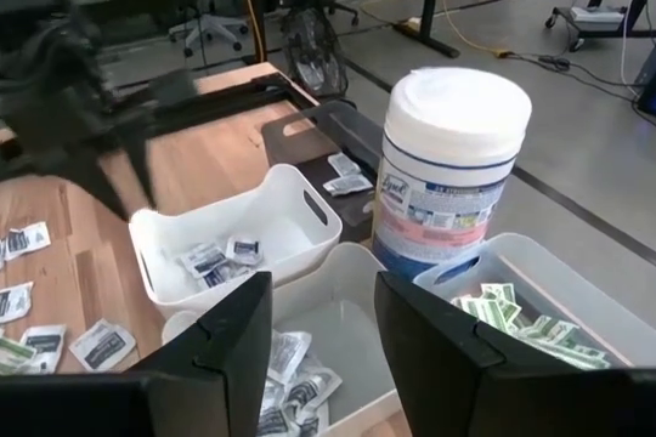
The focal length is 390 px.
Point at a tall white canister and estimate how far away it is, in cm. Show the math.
Pixel: (458, 113)
Edge pixels: (383, 160), (501, 187)
Size in pixels = sqrt((501 - 383)**2 + (187 - 160)**2) = 121 px
Actual size ~ 9.4 cm
Depth = focal length * actual size / size in pixels = 390 * 9.4 / 121 = 30.3 cm
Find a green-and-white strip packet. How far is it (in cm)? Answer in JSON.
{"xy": [10, 357], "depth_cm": 38.4}
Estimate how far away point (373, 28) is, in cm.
337.7
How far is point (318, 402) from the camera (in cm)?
32.1
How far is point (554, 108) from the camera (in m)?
2.310
